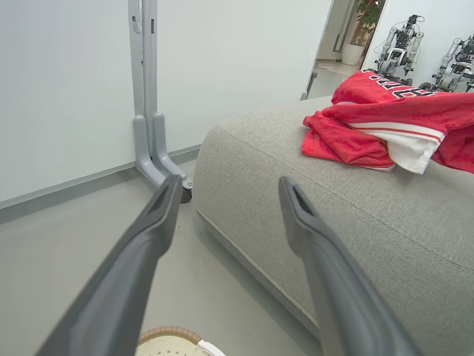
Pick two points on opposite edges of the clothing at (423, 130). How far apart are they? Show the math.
Actual size ~ 11.3 cm
Edge pixels: (418, 173), (428, 91)
Size in pixels = sqrt((428 - 418)**2 + (173 - 91)**2) = 83 px
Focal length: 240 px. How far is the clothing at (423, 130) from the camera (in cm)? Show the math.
Distance = focal length * actual size / size in pixels = 240 * 11.3 / 83 = 32.7 cm
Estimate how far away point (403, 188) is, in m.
0.346
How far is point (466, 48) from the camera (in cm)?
263.8
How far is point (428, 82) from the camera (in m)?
3.038
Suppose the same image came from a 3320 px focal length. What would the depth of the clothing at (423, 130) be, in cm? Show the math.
Distance = focal length * actual size / size in pixels = 3320 * 11.3 / 83 = 452.0 cm
